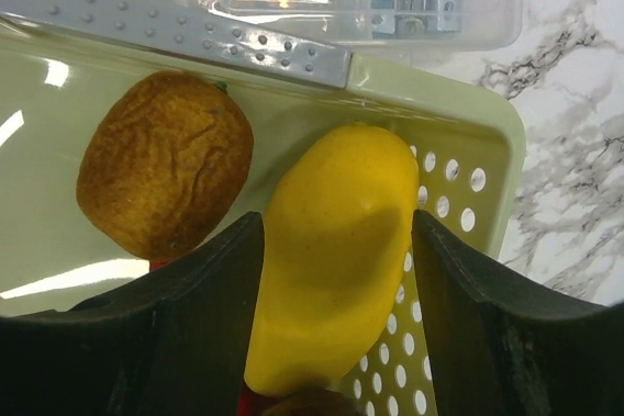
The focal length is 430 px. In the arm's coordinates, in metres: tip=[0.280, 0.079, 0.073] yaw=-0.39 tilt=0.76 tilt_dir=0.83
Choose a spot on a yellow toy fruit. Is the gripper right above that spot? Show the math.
Yellow toy fruit: at (330, 272)
Where the gripper would land: (334, 220)
Error right in the picture ≈ -0.001 m
Error up in the picture ≈ -0.020 m
Picture right, in the arm's axes = (cos(yaw), sin(yaw)) = (cos(-0.39), sin(-0.39)) = (0.925, -0.380)
Picture up, in the arm's axes = (-sin(yaw), cos(yaw)) = (0.380, 0.925)
Move = error right * picture right + error up * picture up = -0.001 * (0.925, -0.380) + (-0.020) * (0.380, 0.925) = (-0.009, -0.018) m
New position = tip + move = (0.280, 0.079) + (-0.009, -0.018) = (0.271, 0.061) m
Distance to move = sqrt((-0.009)^2 + (-0.018)^2) = 0.02012 m
Lined up (within 0.02 m)? 0.02012 >= 0.02, so no
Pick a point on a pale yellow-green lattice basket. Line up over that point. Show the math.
Pale yellow-green lattice basket: at (483, 136)
Where the gripper would land: (334, 220)
Error right in the picture ≈ 0.048 m
Error up in the picture ≈ 0.030 m
Picture right, in the arm's axes = (cos(yaw), sin(yaw)) = (cos(-0.39), sin(-0.39)) = (0.925, -0.380)
Picture up, in the arm's axes = (-sin(yaw), cos(yaw)) = (0.380, 0.925)
Move = error right * picture right + error up * picture up = 0.048 * (0.925, -0.380) + 0.030 * (0.380, 0.925) = (0.056, 0.010) m
New position = tip + move = (0.280, 0.079) + (0.056, 0.010) = (0.336, 0.089) m
Distance to move = sqrt(0.056^2 + 0.010^2) = 0.057 m
Lined up already (within 0.02 m)? 0.057 >= 0.02, so no
